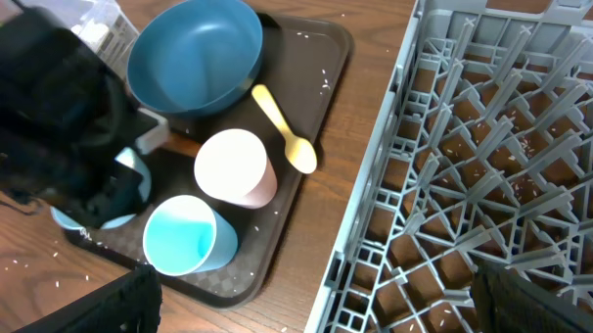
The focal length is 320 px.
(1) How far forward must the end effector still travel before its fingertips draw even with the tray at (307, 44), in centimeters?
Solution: 43.3 centimeters
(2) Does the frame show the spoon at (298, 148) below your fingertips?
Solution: no
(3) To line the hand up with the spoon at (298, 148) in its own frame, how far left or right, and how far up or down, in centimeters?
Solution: 1.6 centimeters left; 6.0 centimeters down
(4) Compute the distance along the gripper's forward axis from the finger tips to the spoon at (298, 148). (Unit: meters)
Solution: 0.294 meters
